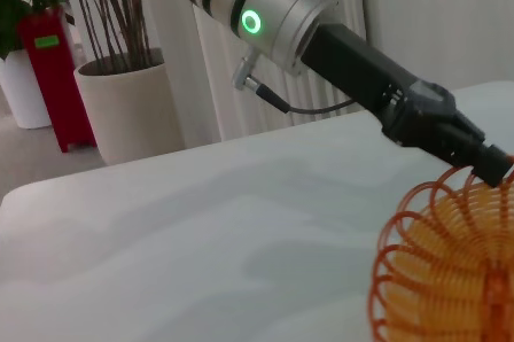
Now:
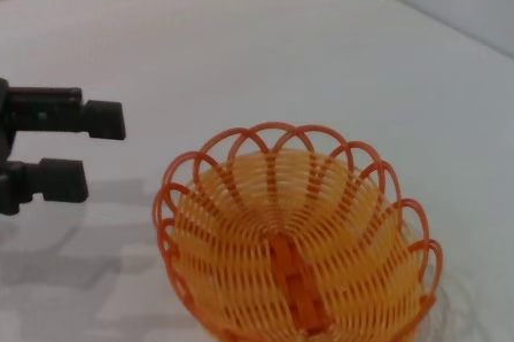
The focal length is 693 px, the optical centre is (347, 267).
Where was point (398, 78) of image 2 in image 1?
out of view
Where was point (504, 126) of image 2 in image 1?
out of view
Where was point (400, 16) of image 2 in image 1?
out of view
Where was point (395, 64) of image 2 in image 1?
out of view
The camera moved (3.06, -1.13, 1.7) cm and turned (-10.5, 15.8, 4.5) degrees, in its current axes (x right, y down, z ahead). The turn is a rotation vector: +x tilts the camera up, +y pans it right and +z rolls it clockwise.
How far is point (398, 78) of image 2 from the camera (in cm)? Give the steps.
Same point in image 1: out of view, so can't triangulate
Estimated depth ~ 51.3 cm
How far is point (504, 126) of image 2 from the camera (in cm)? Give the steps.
Same point in image 1: out of view, so can't triangulate
Estimated depth ~ 45.4 cm
